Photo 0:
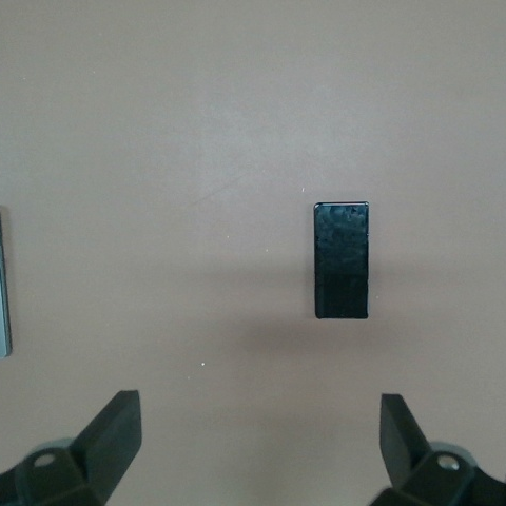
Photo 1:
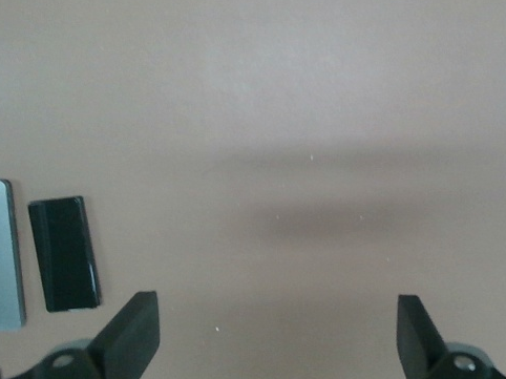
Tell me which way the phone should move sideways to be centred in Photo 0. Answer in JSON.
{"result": "left"}
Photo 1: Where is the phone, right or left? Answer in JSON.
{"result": "left"}
